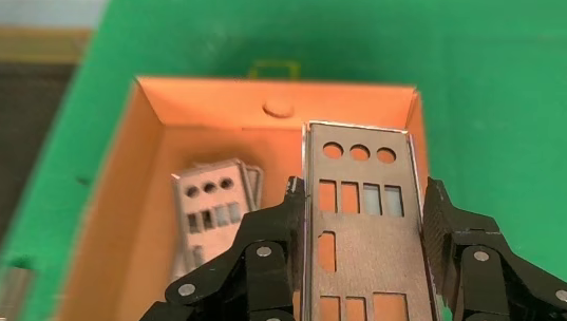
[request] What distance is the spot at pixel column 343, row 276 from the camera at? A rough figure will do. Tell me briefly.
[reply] 0.15 m, roughly.
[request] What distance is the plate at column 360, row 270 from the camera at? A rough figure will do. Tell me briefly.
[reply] 0.15 m, roughly.
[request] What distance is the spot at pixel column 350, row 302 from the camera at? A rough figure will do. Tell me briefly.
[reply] 0.14 m, roughly.
